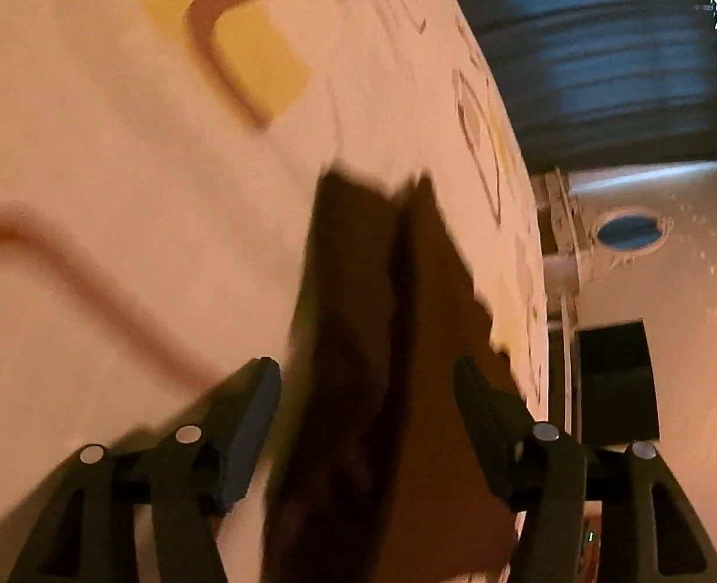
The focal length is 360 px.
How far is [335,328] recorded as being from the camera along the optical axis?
0.508 ft

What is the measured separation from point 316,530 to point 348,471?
3.2 centimetres

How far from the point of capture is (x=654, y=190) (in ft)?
8.30

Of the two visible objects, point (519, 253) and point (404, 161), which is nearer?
point (404, 161)

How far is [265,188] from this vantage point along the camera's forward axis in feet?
0.45

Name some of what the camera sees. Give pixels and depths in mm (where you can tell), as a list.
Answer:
- small dark brown garment (439, 324)
- white sheet (73, 185): 71 mm

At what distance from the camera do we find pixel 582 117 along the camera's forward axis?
247.1cm

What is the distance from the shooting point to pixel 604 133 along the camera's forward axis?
2502 mm

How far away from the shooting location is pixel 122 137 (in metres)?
0.08

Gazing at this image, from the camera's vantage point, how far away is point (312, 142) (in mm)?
167

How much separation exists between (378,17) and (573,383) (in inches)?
90.95

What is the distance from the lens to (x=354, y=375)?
0.523 ft

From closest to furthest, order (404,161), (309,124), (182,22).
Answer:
(182,22), (309,124), (404,161)

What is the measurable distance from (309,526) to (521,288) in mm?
698

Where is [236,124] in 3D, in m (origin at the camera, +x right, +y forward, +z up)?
(-0.049, 0.126, 0.066)

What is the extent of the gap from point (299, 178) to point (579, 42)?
10.585 feet

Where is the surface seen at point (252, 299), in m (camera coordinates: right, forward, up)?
(-0.038, 0.125, -0.003)

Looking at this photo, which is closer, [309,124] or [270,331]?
[270,331]
